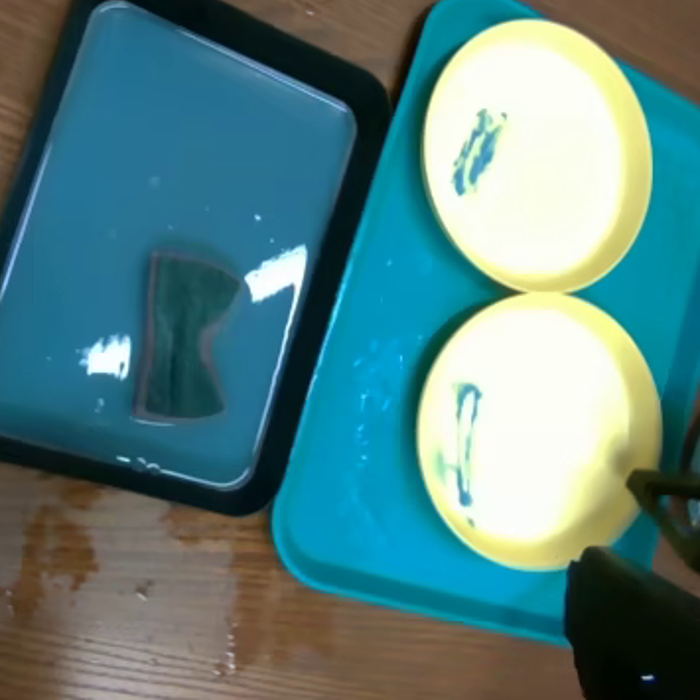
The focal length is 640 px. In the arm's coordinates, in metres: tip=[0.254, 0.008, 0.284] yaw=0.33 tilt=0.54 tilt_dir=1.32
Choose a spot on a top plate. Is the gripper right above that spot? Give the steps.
Top plate: pixel (535, 129)
Spot straight below the gripper: (115, 399)
Offset right in the picture ≈ 0.283 m
Offset up in the picture ≈ 0.185 m
Picture right, in the arm's axes = (cos(yaw), sin(yaw)) = (cos(0.33), sin(0.33)) = (0.946, 0.324)
Picture up, in the arm's axes = (-sin(yaw), cos(yaw)) = (-0.324, 0.946)
Move = offset right * picture right + offset up * picture up = 0.283 * (0.946, 0.324) + 0.185 * (-0.324, 0.946) = (0.208, 0.267) m
Goal = tip + move = (0.254, 0.008) + (0.208, 0.267) = (0.462, 0.275) m
Distance to move = sqrt(0.208^2 + 0.267^2) = 0.338 m
Lined up (within 0.02 m)? 0.338 >= 0.02, so no
